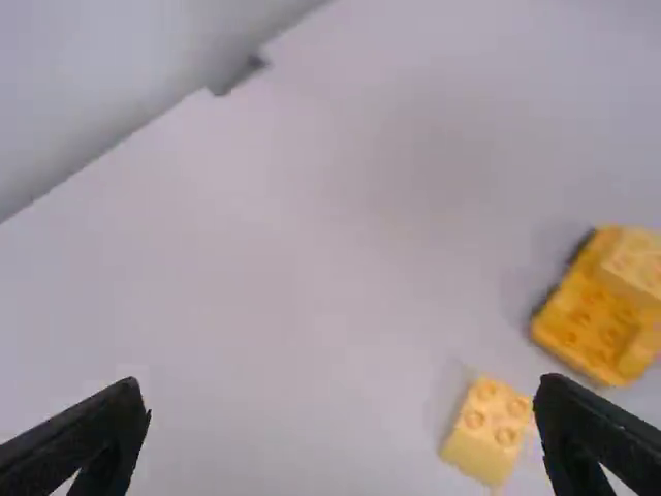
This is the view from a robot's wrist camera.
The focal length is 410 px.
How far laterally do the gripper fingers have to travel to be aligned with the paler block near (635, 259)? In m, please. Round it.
It comes to 0.16 metres right.
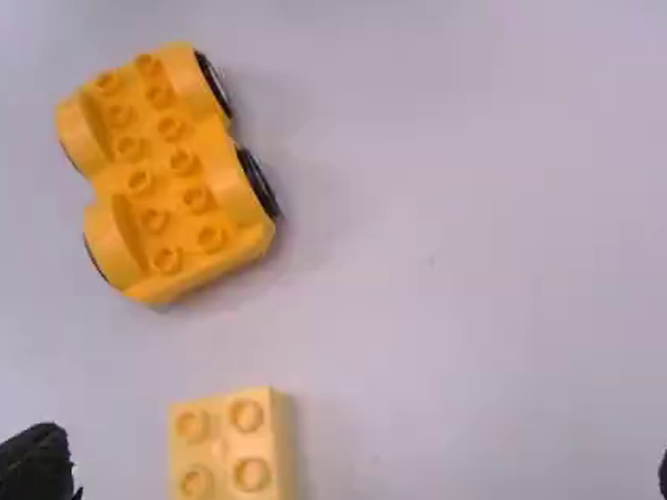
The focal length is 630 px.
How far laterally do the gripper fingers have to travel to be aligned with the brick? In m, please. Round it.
It comes to 0.04 metres left.
